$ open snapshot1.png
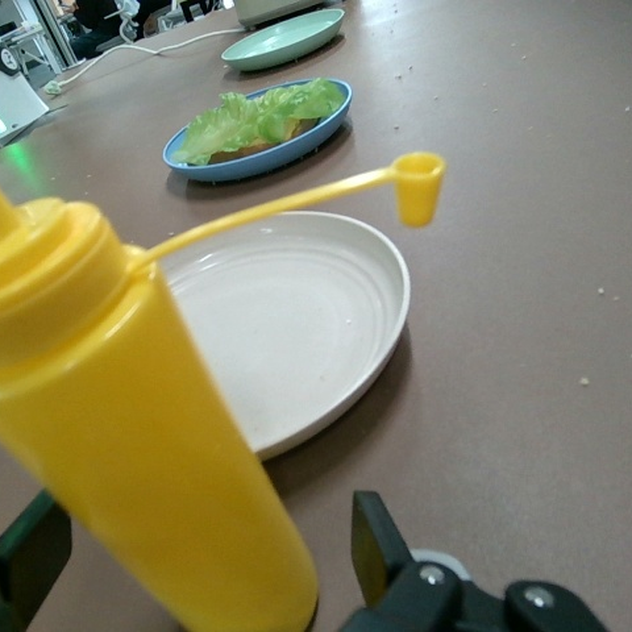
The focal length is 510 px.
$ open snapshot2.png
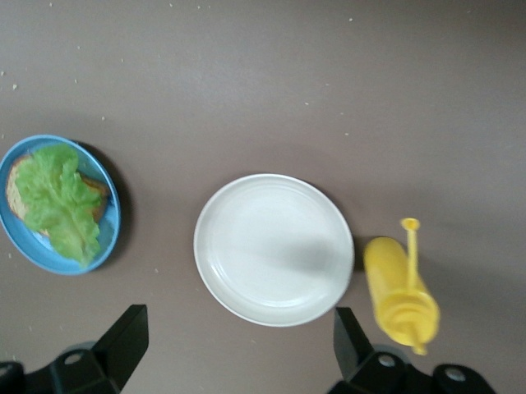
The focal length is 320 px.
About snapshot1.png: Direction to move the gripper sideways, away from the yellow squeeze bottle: right.
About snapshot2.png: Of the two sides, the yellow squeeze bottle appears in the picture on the right.
